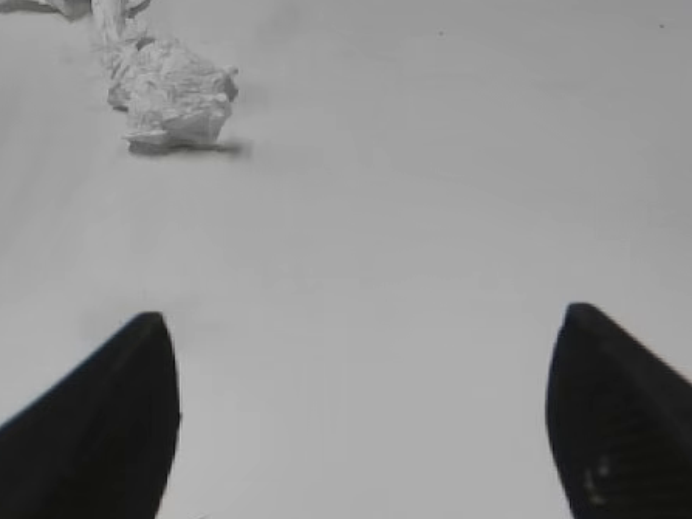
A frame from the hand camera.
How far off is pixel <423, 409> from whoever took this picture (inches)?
Around 13.4 in.
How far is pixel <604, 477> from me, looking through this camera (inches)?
Maybe 4.0 in.
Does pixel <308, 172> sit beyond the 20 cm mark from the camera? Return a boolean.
true
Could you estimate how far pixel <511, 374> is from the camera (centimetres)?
It's about 34.8 cm away.
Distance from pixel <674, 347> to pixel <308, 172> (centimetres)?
~20.6 cm
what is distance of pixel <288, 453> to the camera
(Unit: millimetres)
Roughly 332 mm from the viewpoint.
